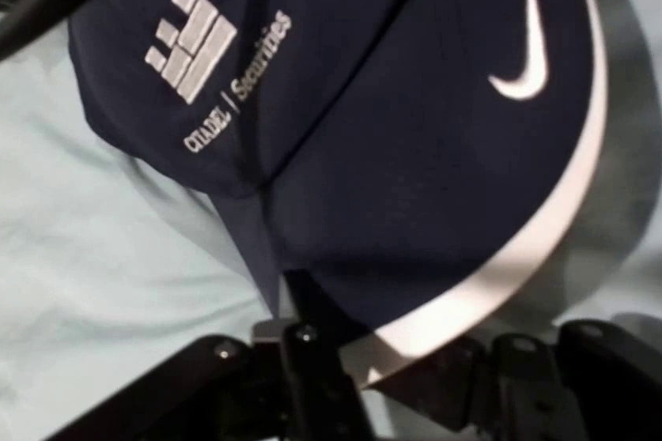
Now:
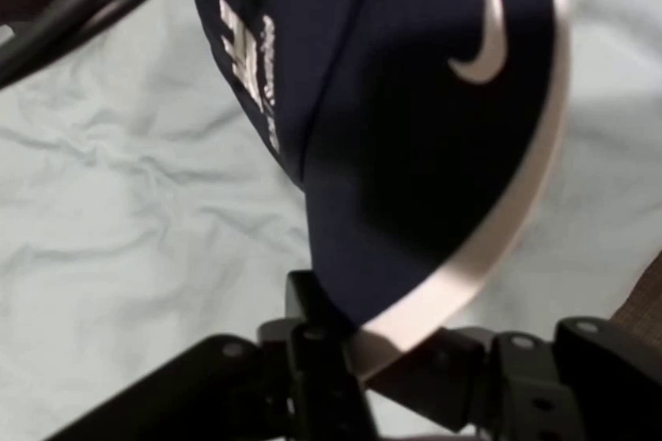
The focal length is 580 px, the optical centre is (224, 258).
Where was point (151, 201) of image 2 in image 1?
[219, 255]
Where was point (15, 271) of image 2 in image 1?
[36, 338]
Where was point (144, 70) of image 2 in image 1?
hidden
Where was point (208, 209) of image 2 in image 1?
hidden
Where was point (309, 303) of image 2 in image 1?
on the gripper
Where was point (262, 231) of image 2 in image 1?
hidden
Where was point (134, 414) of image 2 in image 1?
on the gripper
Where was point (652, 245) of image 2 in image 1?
out of view
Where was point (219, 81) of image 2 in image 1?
hidden
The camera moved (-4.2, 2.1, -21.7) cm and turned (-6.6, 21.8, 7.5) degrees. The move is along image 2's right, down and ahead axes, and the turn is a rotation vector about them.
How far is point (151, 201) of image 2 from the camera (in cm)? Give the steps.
Same point in image 1: (219, 255)
Lens distortion: small
With the camera's turn undone = (219, 255) rotated by (6.6, -21.8, -7.5) degrees = (-19, 200)
Parallax in x = -19 - 151 = -170 px
Pixels from centre = -19 - 224 = -243 px
Depth = (focal length * move right - pixels from centre * move ahead) / parallax = (580 * (-4.2) - (-243) * (-21.7)) / (-170) = (-2436 - 5273.1) / (-170) = -7709.1 / (-170) = 45.3 cm
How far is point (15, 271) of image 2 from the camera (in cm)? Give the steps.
Same point in image 1: (36, 338)
Lens distortion: small
With the camera's turn undone = (36, 338) rotated by (6.6, -21.8, -7.5) degrees = (-241, 326)
Parallax in x = -241 - 15 = -256 px
Pixels from centre = -241 - 224 = -465 px
Depth = (focal length * move right - pixels from centre * move ahead) / parallax = (580 * (-4.2) - (-465) * (-21.7)) / (-256) = (-2436 - 10090.5) / (-256) = -12526.5 / (-256) = 48.9 cm
